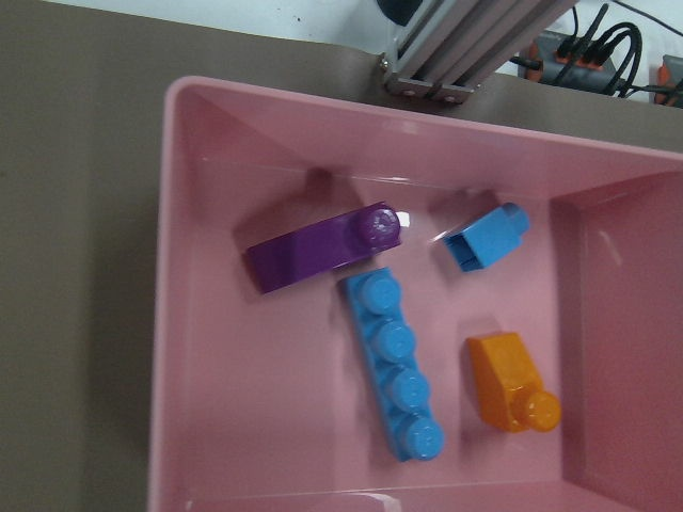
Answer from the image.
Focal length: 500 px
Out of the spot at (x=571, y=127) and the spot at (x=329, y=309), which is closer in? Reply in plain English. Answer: The spot at (x=329, y=309) is in front.
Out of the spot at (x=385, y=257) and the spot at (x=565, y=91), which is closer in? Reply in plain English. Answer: The spot at (x=385, y=257) is in front.
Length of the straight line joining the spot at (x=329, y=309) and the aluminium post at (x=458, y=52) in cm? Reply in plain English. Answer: They're about 19.0 cm apart.
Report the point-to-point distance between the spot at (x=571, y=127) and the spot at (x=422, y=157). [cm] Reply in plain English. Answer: They're about 17.6 cm apart.
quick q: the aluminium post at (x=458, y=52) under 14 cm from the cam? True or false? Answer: False
